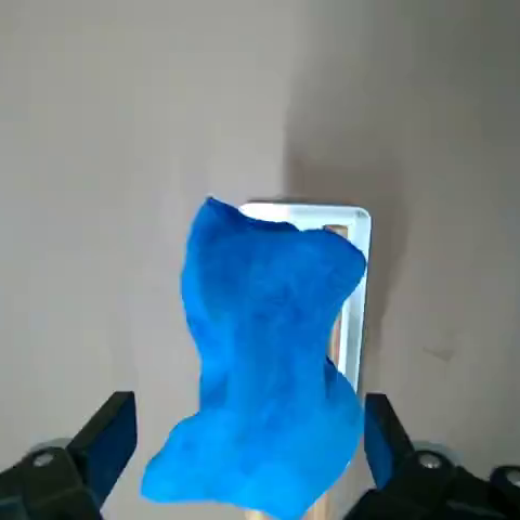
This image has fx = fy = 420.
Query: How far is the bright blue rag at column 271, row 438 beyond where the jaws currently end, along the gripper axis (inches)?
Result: 2.0
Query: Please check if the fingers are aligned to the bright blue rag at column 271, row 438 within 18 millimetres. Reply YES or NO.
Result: NO
